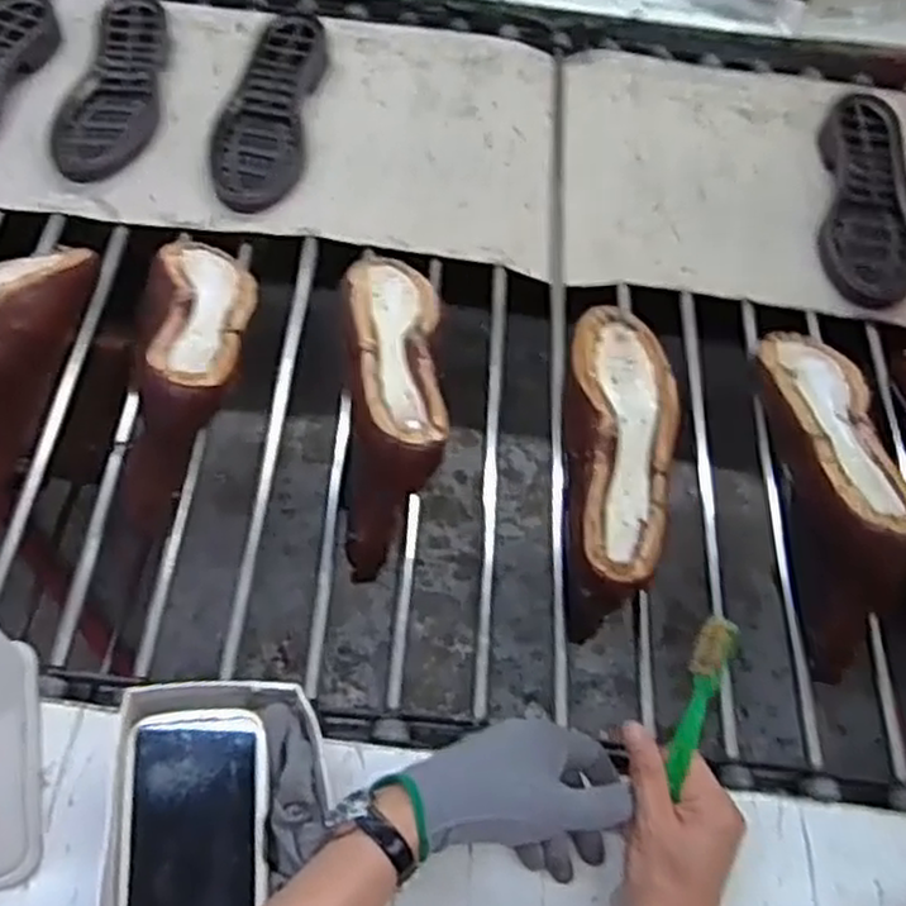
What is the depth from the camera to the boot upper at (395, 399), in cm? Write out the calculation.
Opposite edges: (366, 255), (372, 581)
Physical span parallel to the image plane ~ 26.0 cm
Span in the image = sqrt((372 - 366)**2 + (581 - 255)**2) = 326 px
Focal length ~ 910 px
Depth = focal length * physical span / span in the image = 910 * 26.0 / 326 = 72.6 cm
